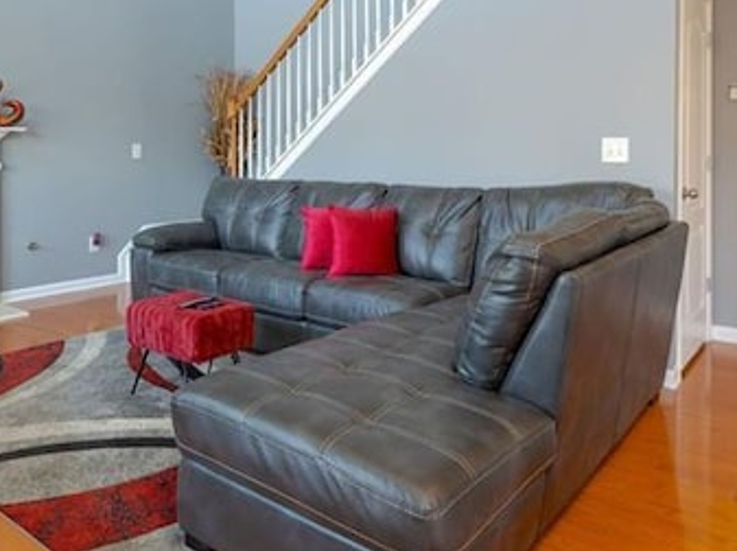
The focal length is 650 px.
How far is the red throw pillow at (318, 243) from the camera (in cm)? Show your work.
Edges: (318, 206), (316, 271)
Actual size ≈ 36.9 cm
Apparent size = √((318 − 316)² + (271 − 206)²) = 65 px
Distance = focal length × actual size / apparent size = 650 × 36.9 / 65 = 369.0 cm
